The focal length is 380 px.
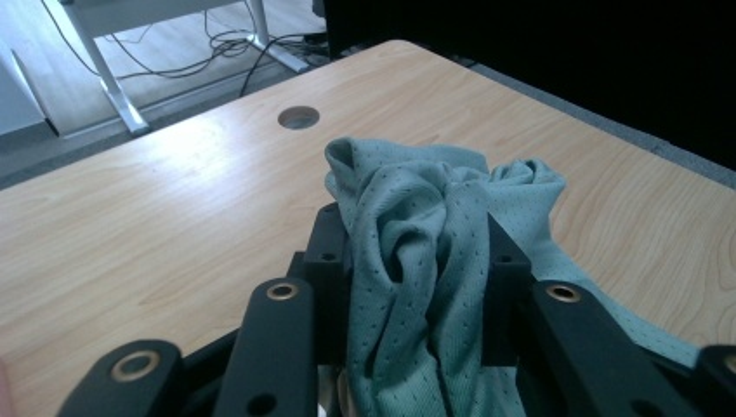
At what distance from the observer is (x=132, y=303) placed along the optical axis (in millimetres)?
281

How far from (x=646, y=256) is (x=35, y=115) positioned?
1.890 meters

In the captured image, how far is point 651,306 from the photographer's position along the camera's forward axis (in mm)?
281

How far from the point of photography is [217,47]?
201.3 cm

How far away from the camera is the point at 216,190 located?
0.364 meters

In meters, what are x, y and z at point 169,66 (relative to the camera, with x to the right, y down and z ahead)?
(-0.995, -0.710, 1.872)

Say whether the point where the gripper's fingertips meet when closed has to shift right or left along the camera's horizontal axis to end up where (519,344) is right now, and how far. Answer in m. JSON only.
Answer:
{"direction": "right", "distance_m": 0.021}

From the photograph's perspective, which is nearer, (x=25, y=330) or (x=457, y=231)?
(x=457, y=231)

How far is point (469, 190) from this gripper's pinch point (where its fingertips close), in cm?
3.2

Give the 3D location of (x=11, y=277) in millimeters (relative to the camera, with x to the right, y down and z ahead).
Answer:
(-284, 54, 298)

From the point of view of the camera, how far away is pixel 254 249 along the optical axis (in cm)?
31.6

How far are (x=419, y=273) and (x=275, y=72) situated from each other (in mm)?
1936

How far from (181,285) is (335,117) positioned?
255 mm

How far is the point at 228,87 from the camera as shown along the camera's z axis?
68.64 inches

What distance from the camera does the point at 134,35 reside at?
2.095m

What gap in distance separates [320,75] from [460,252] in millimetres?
487

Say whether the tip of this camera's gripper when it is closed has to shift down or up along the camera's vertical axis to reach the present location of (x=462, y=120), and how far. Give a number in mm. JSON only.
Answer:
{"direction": "up", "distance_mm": 111}

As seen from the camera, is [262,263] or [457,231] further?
[262,263]

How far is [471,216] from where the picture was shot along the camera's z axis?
84 mm

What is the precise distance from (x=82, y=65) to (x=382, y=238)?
2398 millimetres

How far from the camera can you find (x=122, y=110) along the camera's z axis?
1.535 m

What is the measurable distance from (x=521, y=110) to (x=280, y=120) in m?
0.292

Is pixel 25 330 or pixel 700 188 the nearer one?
pixel 25 330

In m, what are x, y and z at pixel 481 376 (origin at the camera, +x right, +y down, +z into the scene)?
(0.025, 0.037, 0.084)

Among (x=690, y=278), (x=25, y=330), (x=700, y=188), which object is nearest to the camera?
(x=25, y=330)

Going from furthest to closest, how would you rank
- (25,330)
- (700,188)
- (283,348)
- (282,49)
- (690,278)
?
1. (282,49)
2. (700,188)
3. (690,278)
4. (25,330)
5. (283,348)

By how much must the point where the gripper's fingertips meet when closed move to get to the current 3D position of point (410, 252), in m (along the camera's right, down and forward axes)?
(-0.001, 0.002, -0.034)
